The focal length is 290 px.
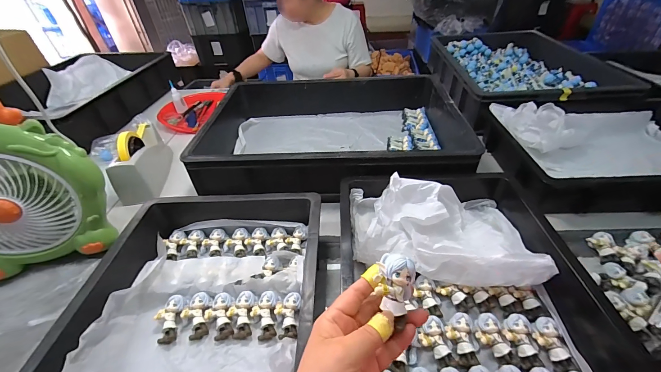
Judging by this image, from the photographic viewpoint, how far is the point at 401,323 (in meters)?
0.253

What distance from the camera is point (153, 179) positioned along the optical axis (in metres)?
0.660

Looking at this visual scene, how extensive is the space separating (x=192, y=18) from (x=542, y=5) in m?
2.532

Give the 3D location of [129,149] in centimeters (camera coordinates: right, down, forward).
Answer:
(-43.4, -7.8, 62.4)

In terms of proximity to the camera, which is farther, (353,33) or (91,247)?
(353,33)

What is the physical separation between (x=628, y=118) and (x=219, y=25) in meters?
2.341

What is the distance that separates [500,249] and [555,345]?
0.124 meters

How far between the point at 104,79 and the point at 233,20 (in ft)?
4.295

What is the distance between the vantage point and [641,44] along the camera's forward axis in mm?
1396

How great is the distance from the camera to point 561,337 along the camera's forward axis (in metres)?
0.361

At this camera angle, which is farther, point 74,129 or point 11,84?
point 11,84

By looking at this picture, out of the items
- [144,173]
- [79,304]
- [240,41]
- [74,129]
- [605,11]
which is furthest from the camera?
[240,41]

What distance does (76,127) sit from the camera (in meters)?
0.777

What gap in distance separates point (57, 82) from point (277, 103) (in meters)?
0.792

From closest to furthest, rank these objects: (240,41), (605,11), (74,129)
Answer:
(74,129)
(605,11)
(240,41)

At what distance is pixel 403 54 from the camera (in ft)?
7.343

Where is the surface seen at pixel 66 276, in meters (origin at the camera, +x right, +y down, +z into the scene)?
(-0.455, 0.156, 0.498)

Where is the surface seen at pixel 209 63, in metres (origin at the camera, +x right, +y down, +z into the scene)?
(-0.973, -0.987, 2.325)

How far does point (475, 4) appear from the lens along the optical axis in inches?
66.33

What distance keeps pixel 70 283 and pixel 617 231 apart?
946 millimetres

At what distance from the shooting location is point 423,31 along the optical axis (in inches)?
76.76

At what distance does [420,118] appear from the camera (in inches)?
31.88
